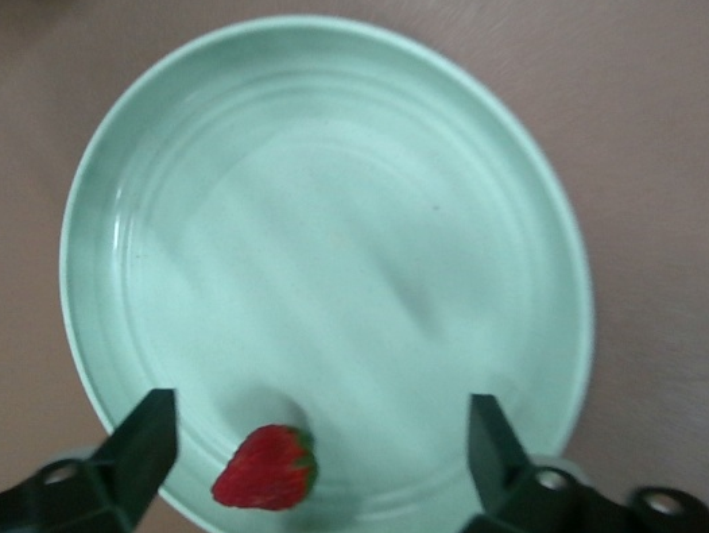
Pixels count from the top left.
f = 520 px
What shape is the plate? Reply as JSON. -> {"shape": "round"}
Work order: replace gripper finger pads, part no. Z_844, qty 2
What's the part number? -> The part number is Z_844.
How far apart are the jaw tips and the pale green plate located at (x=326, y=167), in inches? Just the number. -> 4
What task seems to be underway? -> Picking up or placing a strawberry
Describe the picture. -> A red strawberry lies near the edge of a pale green plate on a brownish surface, with two dark gripper fingers reaching in from the bottom.
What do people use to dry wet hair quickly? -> A hair dryer
